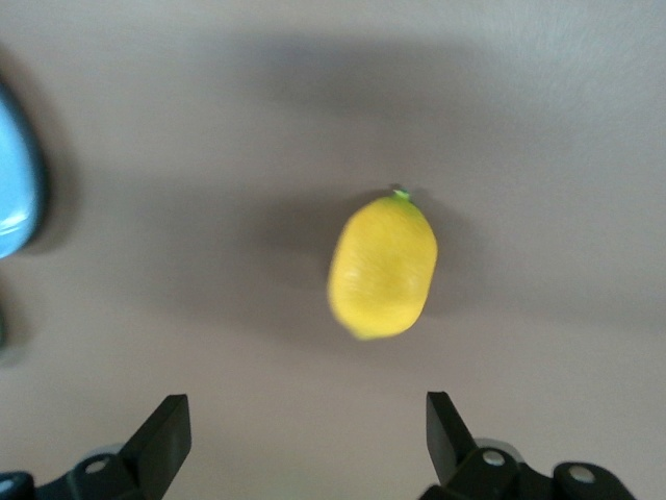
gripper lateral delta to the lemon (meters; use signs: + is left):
-0.039
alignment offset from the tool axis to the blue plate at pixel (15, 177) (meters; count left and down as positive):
(+0.257, -0.101)
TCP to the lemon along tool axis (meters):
0.078
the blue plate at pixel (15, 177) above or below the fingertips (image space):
above
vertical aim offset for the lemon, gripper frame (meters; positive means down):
-0.041
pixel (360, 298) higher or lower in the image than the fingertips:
higher
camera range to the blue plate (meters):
0.335
